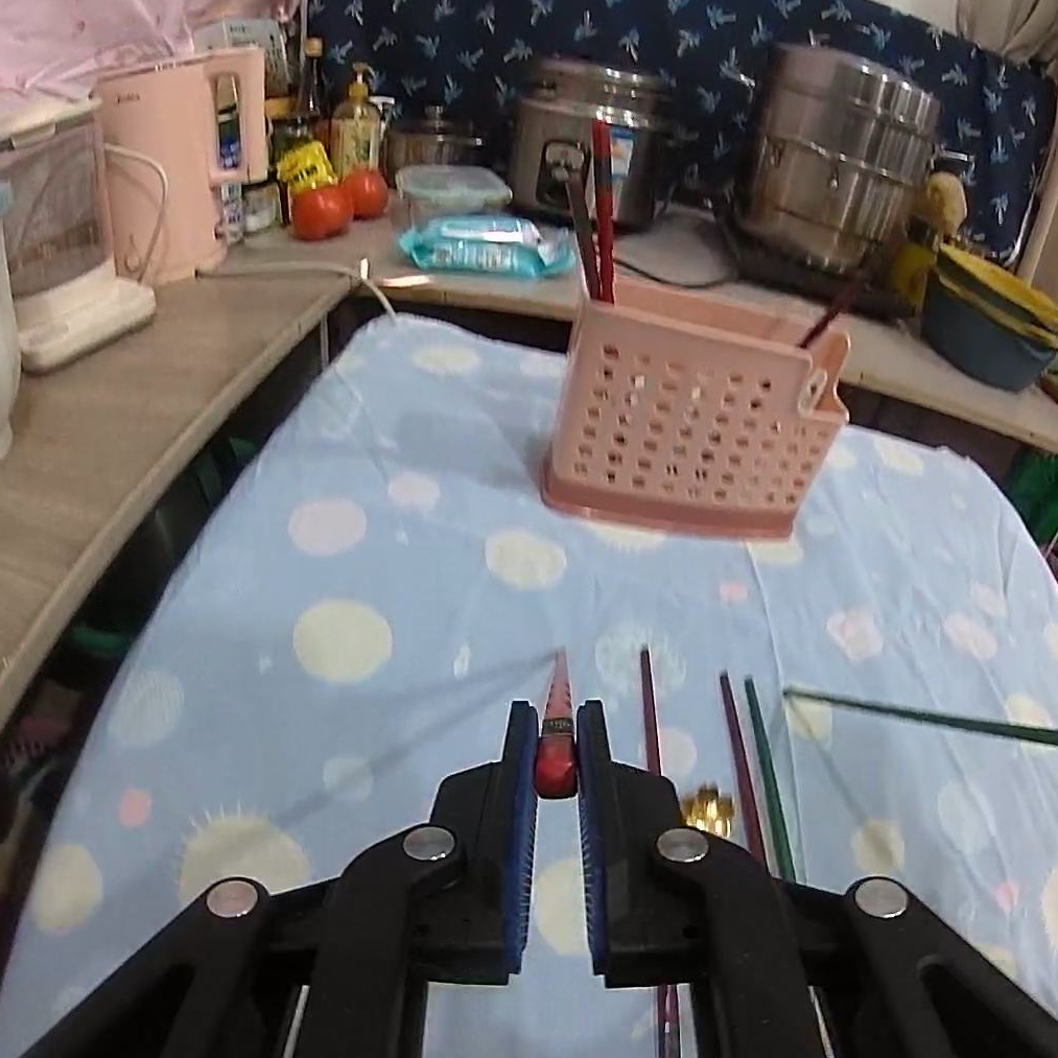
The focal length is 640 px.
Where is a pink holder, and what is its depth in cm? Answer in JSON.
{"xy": [697, 413], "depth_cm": 37.1}
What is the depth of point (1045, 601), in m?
0.449
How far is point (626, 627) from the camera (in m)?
0.358
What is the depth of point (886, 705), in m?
0.343
